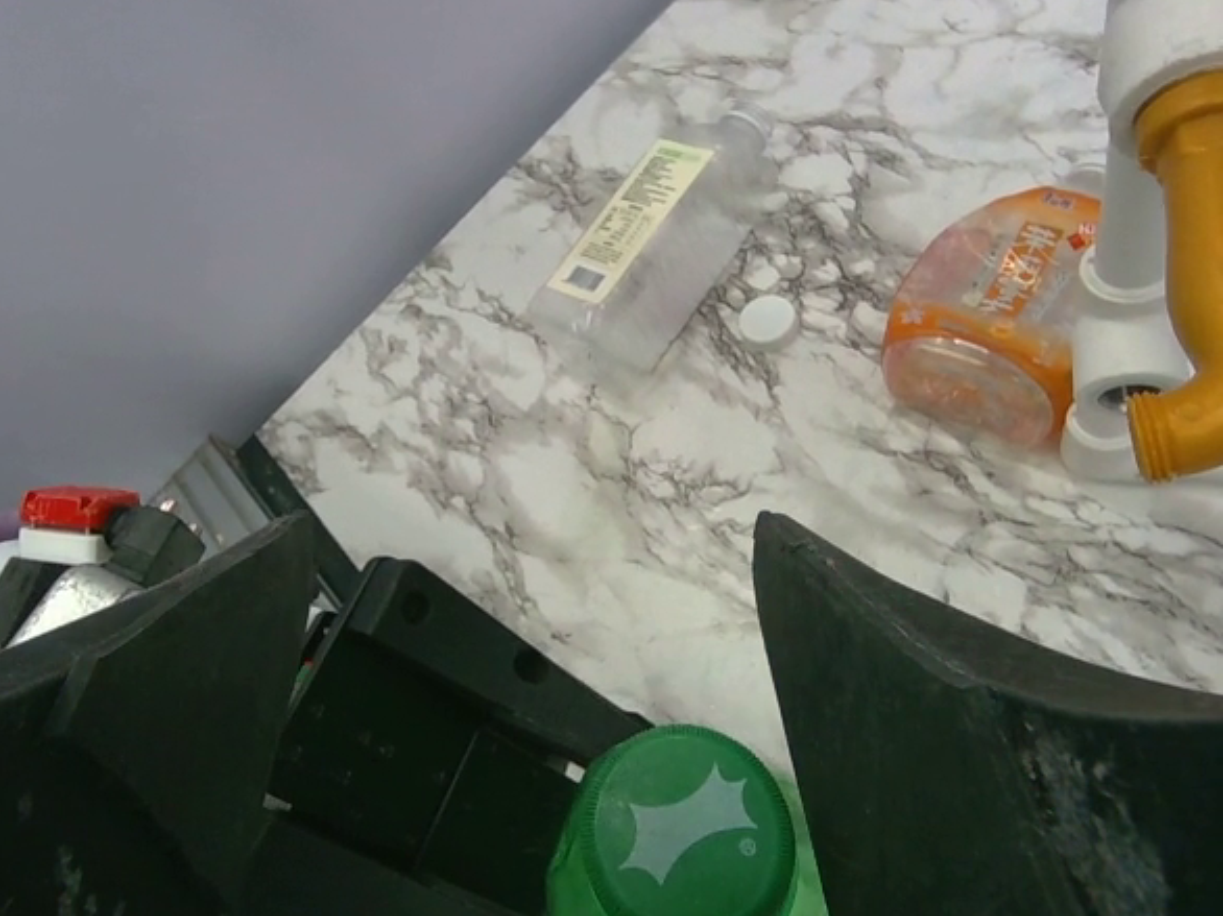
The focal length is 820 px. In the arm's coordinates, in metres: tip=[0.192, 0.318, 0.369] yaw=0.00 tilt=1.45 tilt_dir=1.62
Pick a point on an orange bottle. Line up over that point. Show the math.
Orange bottle: pixel (975, 355)
Spot straight below the gripper: (824, 804)
Error right in the picture: about 0.126 m
Error up in the picture: about 0.202 m
Picture right, in the arm's axes = (cos(yaw), sin(yaw)) = (cos(0.00), sin(0.00)) = (1.000, 0.000)
Picture up, in the arm's axes = (-sin(yaw), cos(yaw)) = (0.000, 1.000)
Move = error right * picture right + error up * picture up = 0.126 * (1.000, 0.000) + 0.202 * (0.000, 1.000) = (0.126, 0.202) m
Goal = tip + move = (0.192, 0.318) + (0.126, 0.202) = (0.318, 0.520) m
Length of the move = sqrt(0.126^2 + 0.202^2) = 0.238 m
Lined up already (within 0.02 m)? 0.238 >= 0.02, so no
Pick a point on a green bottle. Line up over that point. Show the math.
Green bottle: pixel (683, 831)
Spot straight below the gripper: (824, 804)
Error right in the picture: about 0.027 m (measured in the arm's xy plane; from this camera angle, the point appears left of the landing spot)
Error up in the picture: about -0.051 m
Picture right, in the arm's axes = (cos(yaw), sin(yaw)) = (cos(0.00), sin(0.00)) = (1.000, 0.000)
Picture up, in the arm's axes = (-sin(yaw), cos(yaw)) = (0.000, 1.000)
Move = error right * picture right + error up * picture up = 0.027 * (1.000, 0.000) + (-0.051) * (0.000, 1.000) = (0.027, -0.051) m
Goal = tip + move = (0.192, 0.318) + (0.027, -0.051) = (0.219, 0.267) m
Length of the move = sqrt(0.027^2 + (-0.051)^2) = 0.058 m
Lined up already (within 0.02 m)? 0.058 >= 0.02, so no
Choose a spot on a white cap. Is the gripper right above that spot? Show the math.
White cap: pixel (771, 324)
Spot straight below the gripper: (824, 804)
Error right in the picture: about 0.020 m (measured in the arm's xy plane; from this camera angle, the point appears left of the landing spot)
Error up in the picture: about 0.300 m
Picture right, in the arm's axes = (cos(yaw), sin(yaw)) = (cos(0.00), sin(0.00)) = (1.000, 0.000)
Picture up, in the arm's axes = (-sin(yaw), cos(yaw)) = (0.000, 1.000)
Move = error right * picture right + error up * picture up = 0.020 * (1.000, 0.000) + 0.300 * (0.000, 1.000) = (0.020, 0.300) m
Goal = tip + move = (0.192, 0.318) + (0.020, 0.300) = (0.212, 0.618) m
Length of the move = sqrt(0.020^2 + 0.300^2) = 0.301 m
Lined up (within 0.02 m)? 0.301 >= 0.02, so no
